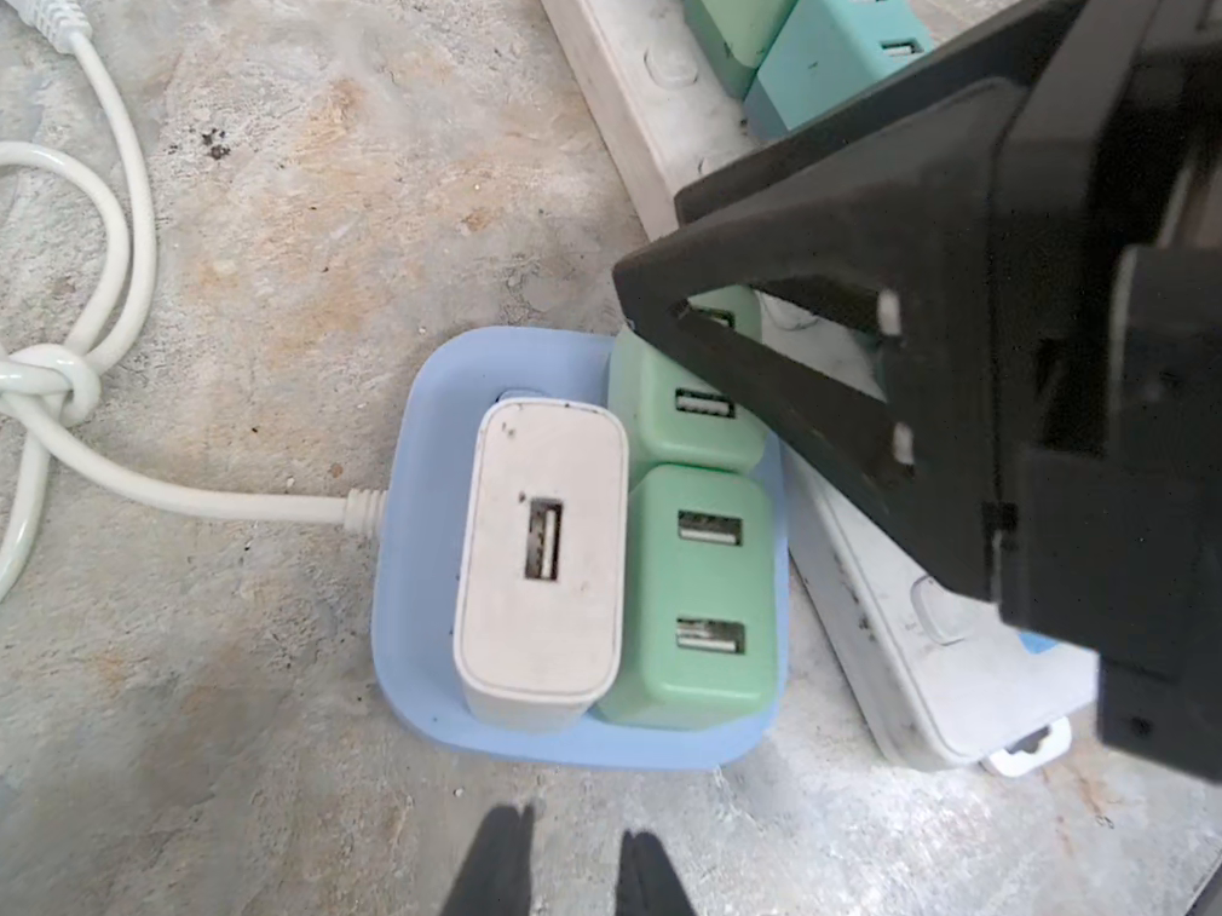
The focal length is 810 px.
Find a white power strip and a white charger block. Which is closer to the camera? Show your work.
White power strip: at (956, 689), depth ~ 18.7 cm
White charger block: at (536, 633), depth ~ 14.3 cm
Comparison: 14.3 < 18.7
Answer: white charger block
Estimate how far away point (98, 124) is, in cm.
24.9
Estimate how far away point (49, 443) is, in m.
0.20
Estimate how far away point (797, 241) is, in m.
0.13
